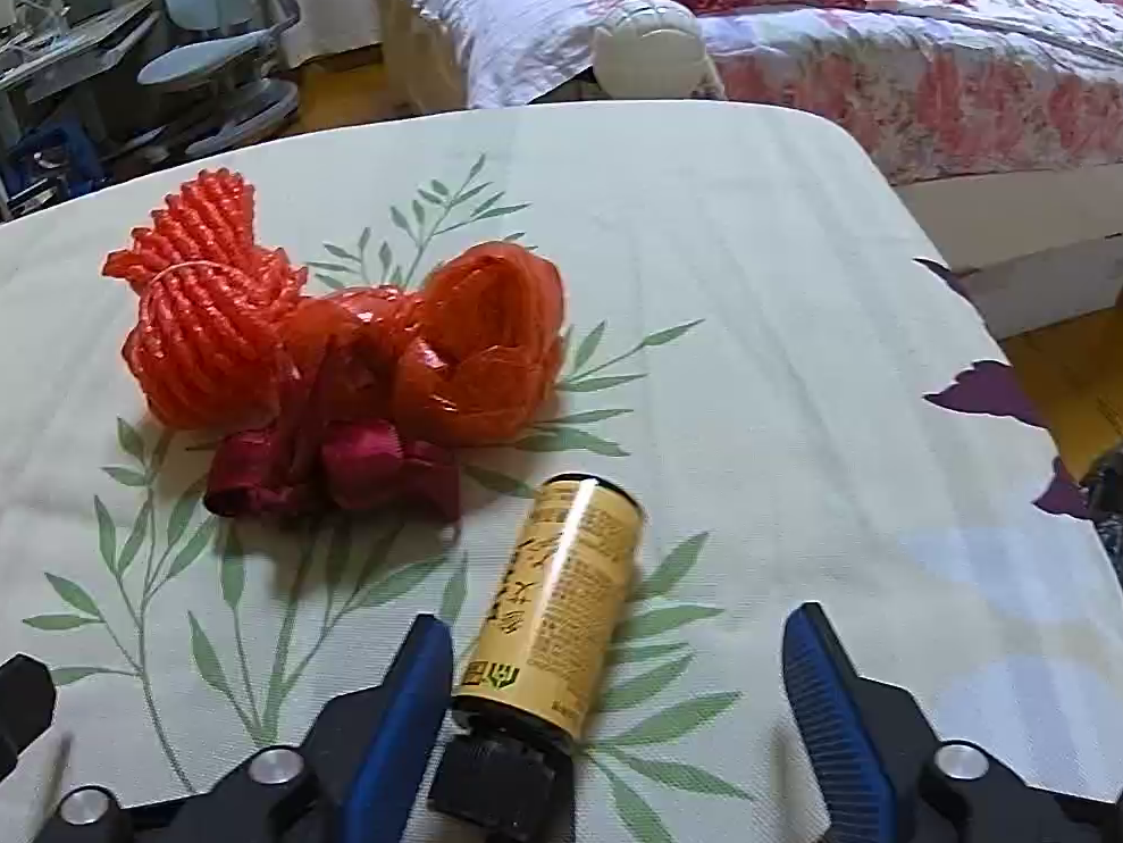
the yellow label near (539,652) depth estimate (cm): 11.9
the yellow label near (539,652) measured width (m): 0.023
